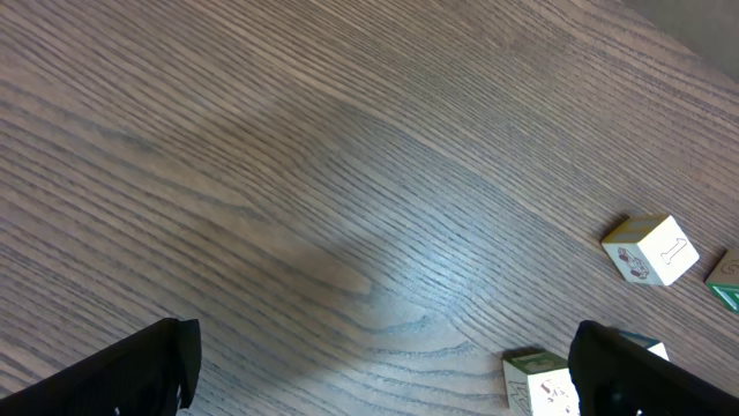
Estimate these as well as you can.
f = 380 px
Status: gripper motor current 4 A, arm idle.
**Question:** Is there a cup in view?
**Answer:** No, there isn't.

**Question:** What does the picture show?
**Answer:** A few small decorated blocks lie toward the right side of a brown wood-grain surface, with two black gripper fingers at the bottom.

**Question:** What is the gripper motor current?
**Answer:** 4 A

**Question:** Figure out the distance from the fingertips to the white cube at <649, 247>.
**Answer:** 19.9 centimeters

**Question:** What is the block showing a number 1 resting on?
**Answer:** It is resting on a brown wood-grain surface.

